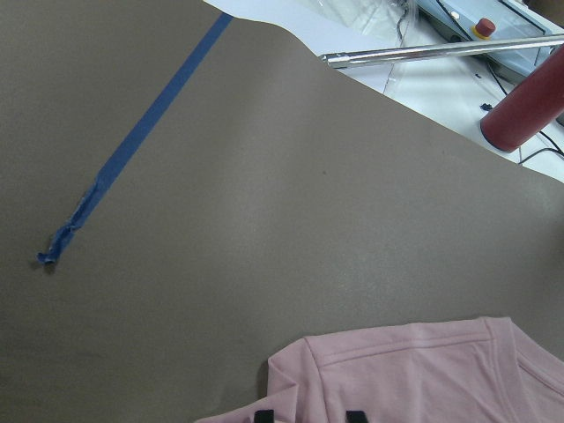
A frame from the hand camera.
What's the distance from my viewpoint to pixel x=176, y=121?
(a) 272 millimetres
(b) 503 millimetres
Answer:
a
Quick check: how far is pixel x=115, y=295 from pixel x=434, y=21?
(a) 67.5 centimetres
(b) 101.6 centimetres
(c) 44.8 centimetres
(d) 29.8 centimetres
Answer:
a
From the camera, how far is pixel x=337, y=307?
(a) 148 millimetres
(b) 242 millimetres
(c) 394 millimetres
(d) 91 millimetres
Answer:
b
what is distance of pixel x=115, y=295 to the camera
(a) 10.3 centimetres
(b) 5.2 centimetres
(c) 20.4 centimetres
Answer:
c
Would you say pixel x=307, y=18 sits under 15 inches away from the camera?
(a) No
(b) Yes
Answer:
a
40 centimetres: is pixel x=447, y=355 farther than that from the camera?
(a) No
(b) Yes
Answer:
a
